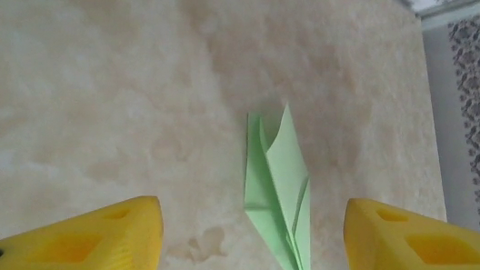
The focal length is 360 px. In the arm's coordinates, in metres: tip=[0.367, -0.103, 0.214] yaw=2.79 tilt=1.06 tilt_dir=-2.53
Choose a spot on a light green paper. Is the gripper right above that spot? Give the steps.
Light green paper: at (277, 202)
Going straight down, the gripper lands at: (30, 212)
Gap right in the image: about 0.231 m
Gap up in the image: about 0.013 m
Image right, in the arm's axes = (cos(yaw), sin(yaw)) = (cos(2.79), sin(2.79)) = (-0.939, 0.344)
Image up, in the arm's axes = (-sin(yaw), cos(yaw)) = (-0.344, -0.939)
Move = gap right * image right + gap up * image up = 0.231 * (-0.939, 0.344) + 0.013 * (-0.344, -0.939) = (-0.221, 0.067) m
New position = tip + move = (0.367, -0.103) + (-0.221, 0.067) = (0.146, -0.036) m
Length of the move = sqrt((-0.221)^2 + 0.067^2) = 0.231 m
Lined up (within 0.02 m)? 0.231 >= 0.02, so no
